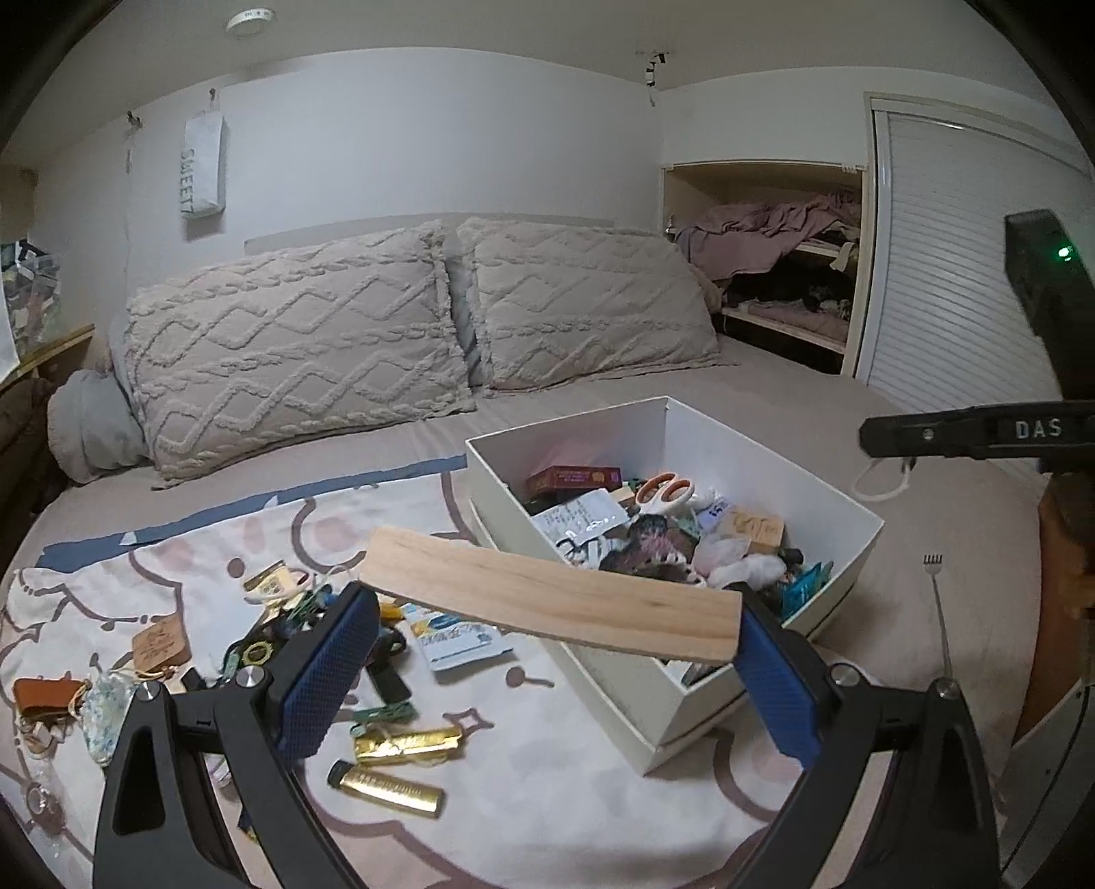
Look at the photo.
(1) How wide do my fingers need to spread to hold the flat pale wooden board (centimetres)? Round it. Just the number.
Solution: 2
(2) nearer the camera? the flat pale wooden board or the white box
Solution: flat pale wooden board
